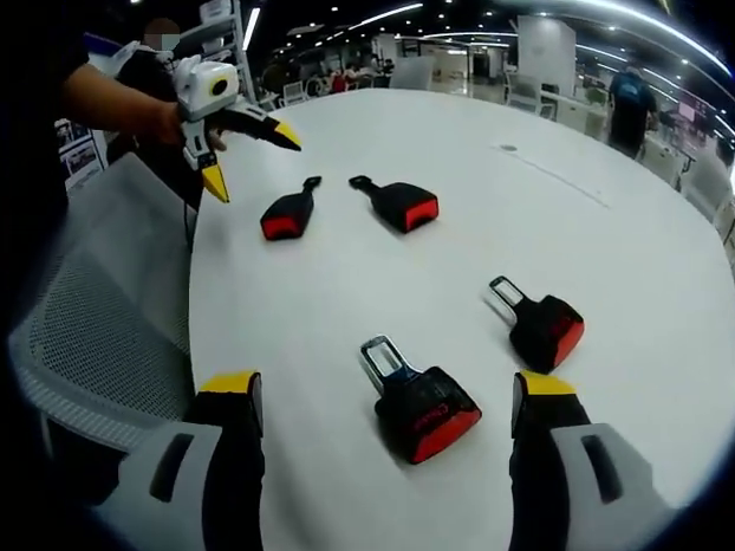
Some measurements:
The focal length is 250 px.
- The spot at pixel (552, 155) or the spot at pixel (279, 326): which one is farther away from the camera?
= spot at pixel (552, 155)
- The spot at pixel (383, 396) or the spot at pixel (169, 251): which one is farther away from the camera?
= spot at pixel (169, 251)
- The spot at pixel (529, 220) or the spot at pixel (553, 268): which one is farther away from the camera?
= spot at pixel (529, 220)
- Work out how far the spot at pixel (314, 292) is from the camera's viewpoint. Use mm. A rough figure will do. Leave out the unit.
= 223
